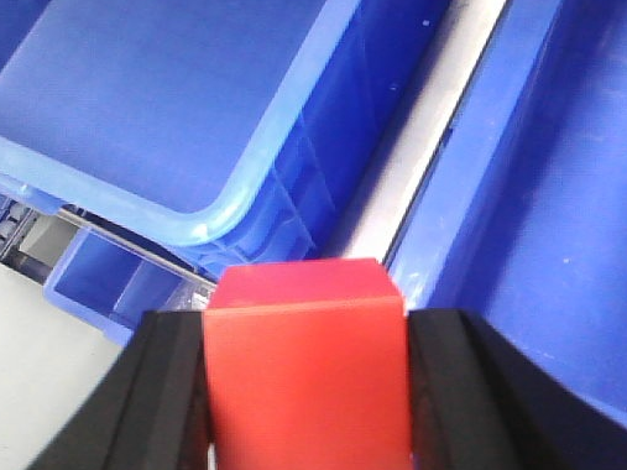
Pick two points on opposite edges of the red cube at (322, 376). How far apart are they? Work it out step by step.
Actual size: about 3.3 cm
Endpoints: (208, 384), (406, 371)
Apparent size = sqrt((406 - 208)^2 + (384 - 371)^2) = 198 px
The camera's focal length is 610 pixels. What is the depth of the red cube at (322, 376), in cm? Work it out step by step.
Depth = focal length * actual size / apparent size = 610 * 3.3 / 198 = 10.2 cm
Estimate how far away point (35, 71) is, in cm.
49.2
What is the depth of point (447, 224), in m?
0.24
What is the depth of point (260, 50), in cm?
46.3
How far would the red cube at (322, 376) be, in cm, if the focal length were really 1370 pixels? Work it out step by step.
Depth = focal length * actual size / apparent size = 1370 * 3.3 / 198 = 22.8 cm
